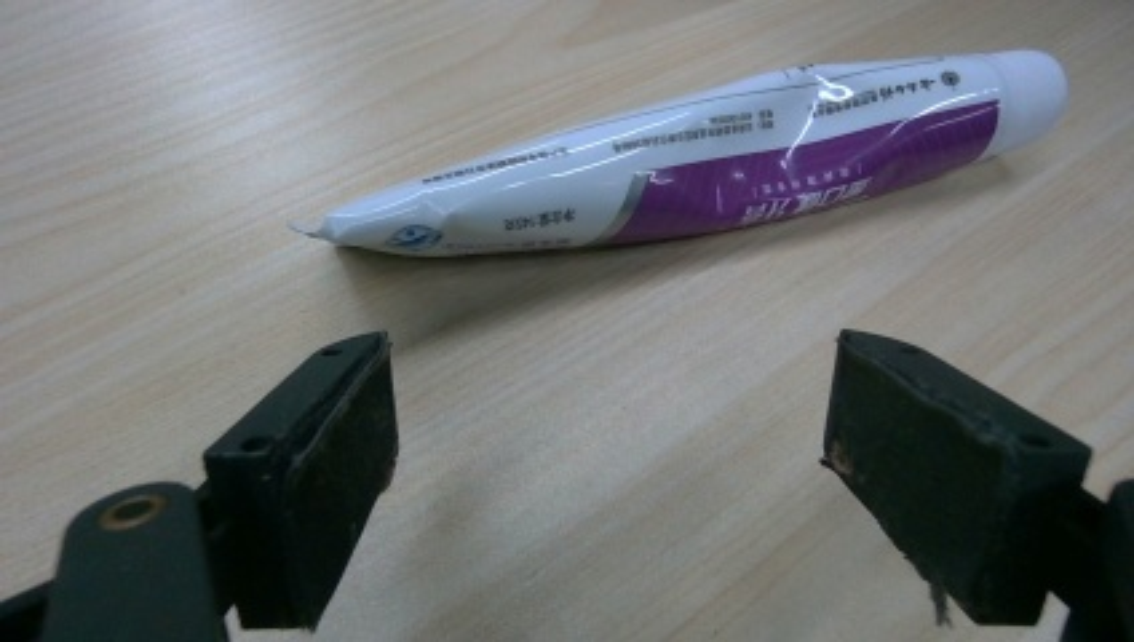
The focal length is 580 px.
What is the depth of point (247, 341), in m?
0.140
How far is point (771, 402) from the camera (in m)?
0.133
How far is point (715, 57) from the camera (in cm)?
20.1
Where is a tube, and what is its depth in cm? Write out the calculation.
Location: (806, 140)
Opposite edges: (671, 103), (703, 230)
Size in pixels = sqrt((703 - 671)**2 + (230 - 103)**2) = 131 px
Physical size ~ 3.2 cm
Depth = focal length * physical size / size in pixels = 580 * 3.2 / 131 = 14.2 cm
